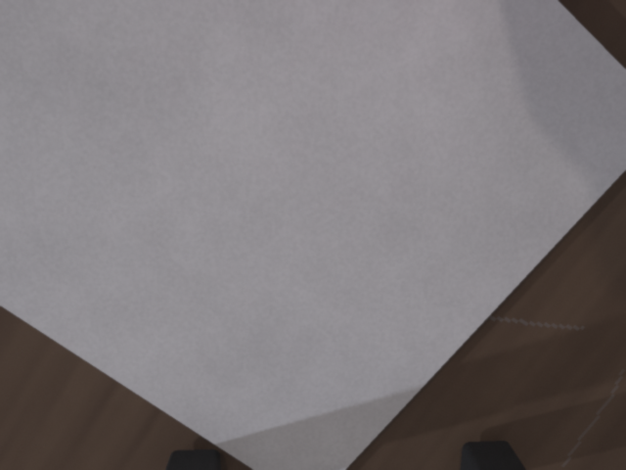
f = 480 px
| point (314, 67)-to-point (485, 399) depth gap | 2.2 centimetres |
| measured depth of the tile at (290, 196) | 8.7 centimetres |
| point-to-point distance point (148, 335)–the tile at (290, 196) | 3.8 centimetres |
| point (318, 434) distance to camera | 9.9 centimetres |
